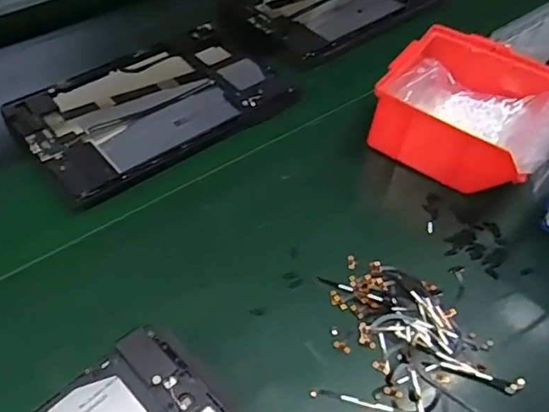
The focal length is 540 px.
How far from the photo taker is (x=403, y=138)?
45.9 cm

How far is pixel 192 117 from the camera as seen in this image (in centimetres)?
49.3

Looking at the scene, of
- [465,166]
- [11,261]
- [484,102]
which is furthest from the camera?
[484,102]

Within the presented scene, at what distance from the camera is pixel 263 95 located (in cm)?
51.7

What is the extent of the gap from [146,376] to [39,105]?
0.30 meters

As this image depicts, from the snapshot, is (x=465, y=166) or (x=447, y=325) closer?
(x=447, y=325)

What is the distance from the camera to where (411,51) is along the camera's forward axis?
48.1 cm

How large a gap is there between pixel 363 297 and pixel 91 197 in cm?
22.4

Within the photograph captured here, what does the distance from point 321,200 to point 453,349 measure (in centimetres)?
14.8

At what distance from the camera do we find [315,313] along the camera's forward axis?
385mm

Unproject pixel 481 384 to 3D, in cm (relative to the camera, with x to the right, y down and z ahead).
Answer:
(13.3, 11.5, 35.8)

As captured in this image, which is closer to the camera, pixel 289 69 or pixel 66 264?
pixel 66 264

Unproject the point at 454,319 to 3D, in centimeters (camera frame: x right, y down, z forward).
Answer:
(12.6, 8.0, 38.8)

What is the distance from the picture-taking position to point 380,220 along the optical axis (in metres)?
0.45

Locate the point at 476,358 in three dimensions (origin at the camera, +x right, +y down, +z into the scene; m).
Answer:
(0.135, 0.102, 0.372)

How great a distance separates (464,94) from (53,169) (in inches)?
14.76

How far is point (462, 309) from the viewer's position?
394mm

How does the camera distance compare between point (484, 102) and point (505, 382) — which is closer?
point (505, 382)

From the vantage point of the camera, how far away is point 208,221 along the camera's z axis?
43.6 centimetres

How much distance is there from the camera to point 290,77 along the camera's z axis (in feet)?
1.78

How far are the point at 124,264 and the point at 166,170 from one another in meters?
0.09

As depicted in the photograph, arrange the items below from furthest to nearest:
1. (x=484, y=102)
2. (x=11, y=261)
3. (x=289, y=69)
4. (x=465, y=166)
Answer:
(x=289, y=69) → (x=484, y=102) → (x=465, y=166) → (x=11, y=261)

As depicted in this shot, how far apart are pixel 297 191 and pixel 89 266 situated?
0.18m
